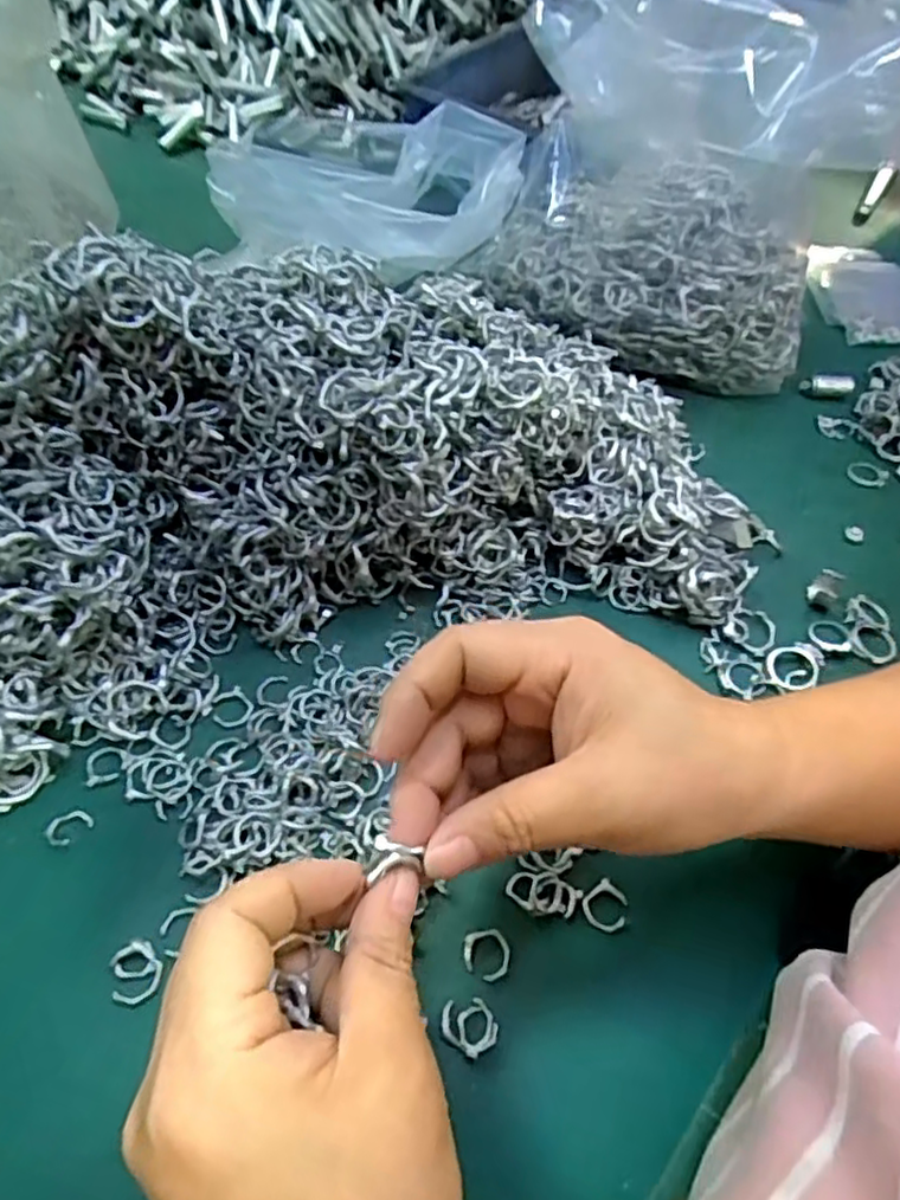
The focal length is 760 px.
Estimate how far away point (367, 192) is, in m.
0.412
